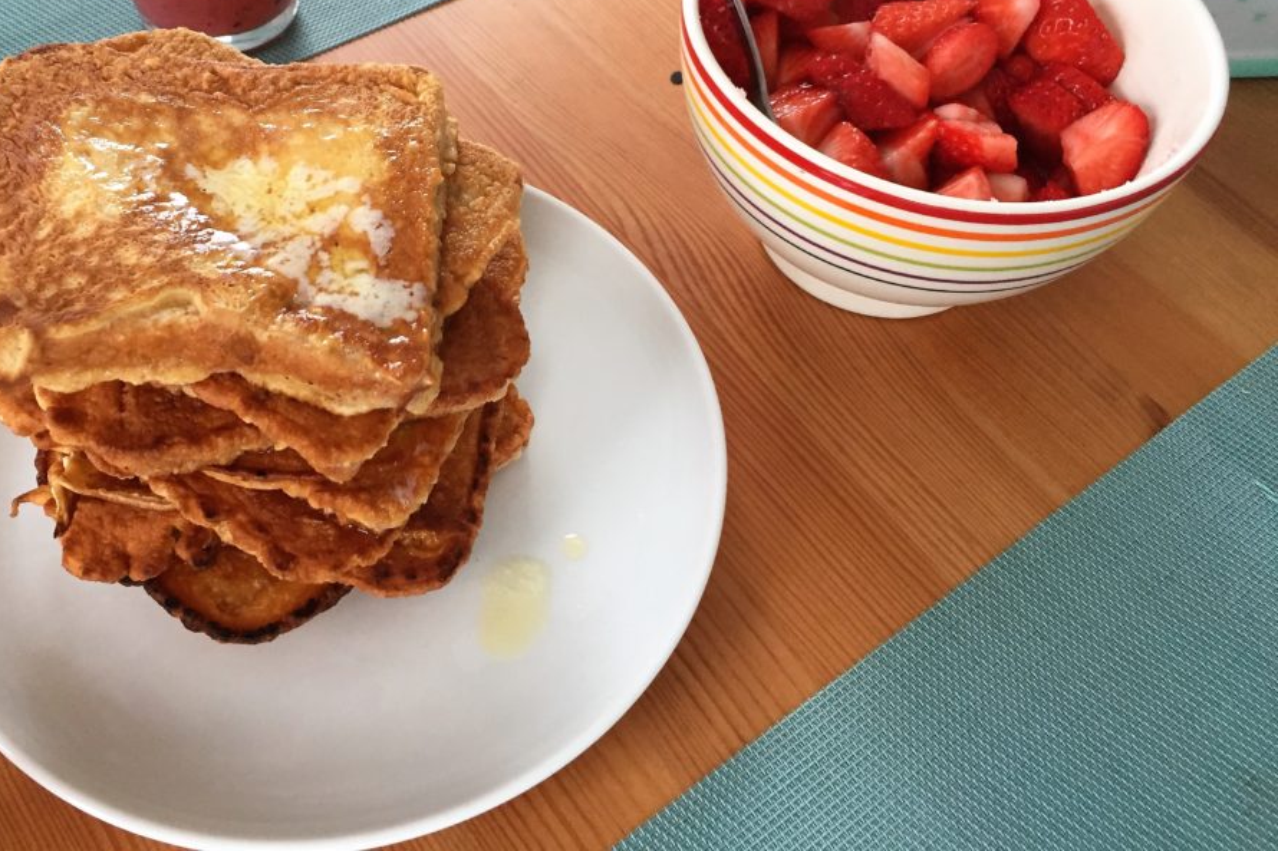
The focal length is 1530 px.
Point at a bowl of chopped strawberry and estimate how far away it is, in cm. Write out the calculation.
Location: (942, 82)
Edges: (681, 56), (1219, 109)
Apparent size = sqrt((1219 - 681)^2 + (109 - 56)^2) = 541 px
Physical size: about 14.7 cm
Depth = focal length * physical size / apparent size = 1530 * 14.7 / 541 = 41.6 cm
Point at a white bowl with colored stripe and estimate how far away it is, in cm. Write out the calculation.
Location: (915, 224)
Edges: (708, 162), (1206, 12)
Apparent size = sqrt((1206 - 708)^2 + (162 - 12)^2) = 520 px
Physical size: about 13.7 cm
Depth = focal length * physical size / apparent size = 1530 * 13.7 / 520 = 40.3 cm
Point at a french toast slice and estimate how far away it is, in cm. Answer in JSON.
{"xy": [201, 228], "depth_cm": 34.8}
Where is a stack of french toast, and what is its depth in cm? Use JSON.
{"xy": [239, 320], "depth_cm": 33.0}
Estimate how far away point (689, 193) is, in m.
0.465
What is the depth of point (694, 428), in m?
0.380
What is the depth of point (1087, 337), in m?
0.437
